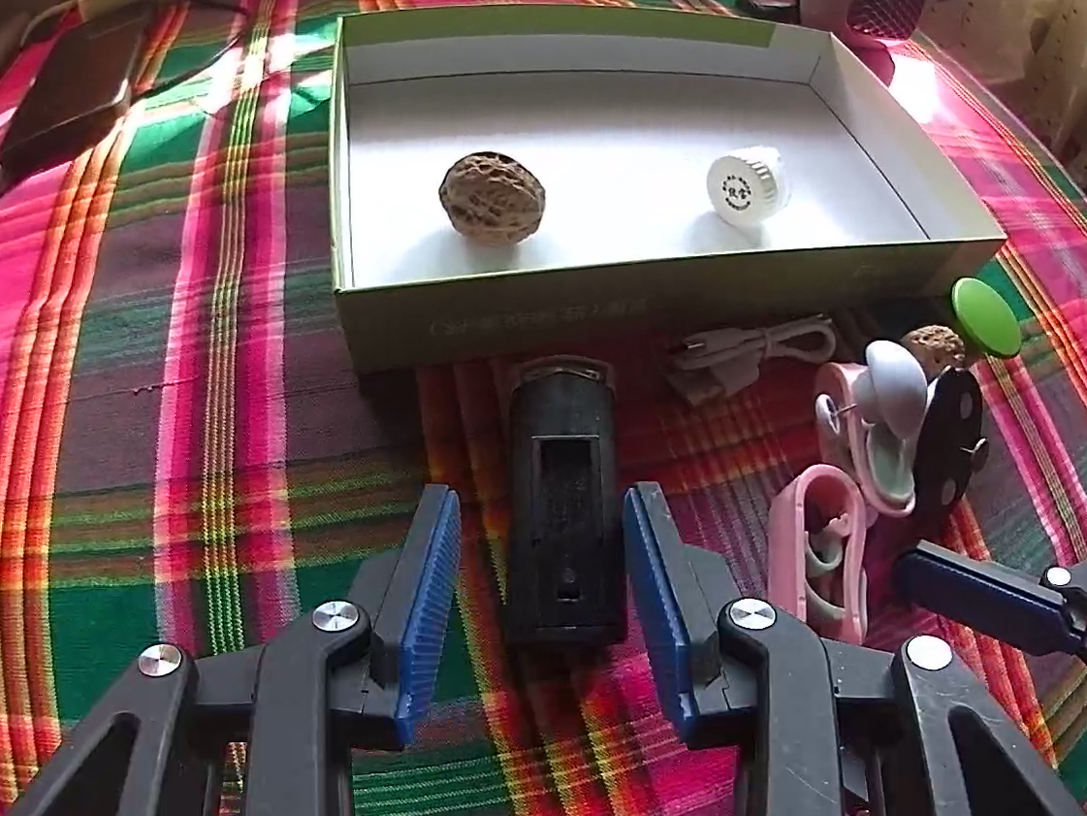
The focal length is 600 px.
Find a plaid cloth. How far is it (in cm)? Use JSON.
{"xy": [152, 467], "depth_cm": 13.4}
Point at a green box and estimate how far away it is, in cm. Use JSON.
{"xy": [637, 297], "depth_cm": 15.4}
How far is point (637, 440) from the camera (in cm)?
15.6
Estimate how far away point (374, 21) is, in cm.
20.7
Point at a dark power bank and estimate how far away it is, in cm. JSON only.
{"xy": [75, 98], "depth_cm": 20.4}
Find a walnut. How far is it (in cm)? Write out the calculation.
Position in the image: (492, 197)
Opposite edges: (443, 179), (541, 218)
Apparent size = √((541 - 443)² + (218 - 179)²) = 105 px
True size ≈ 3.1 cm
Depth = focal length · true size / apparent size = 600 · 3.1 / 105 = 17.7 cm
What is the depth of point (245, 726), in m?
0.062
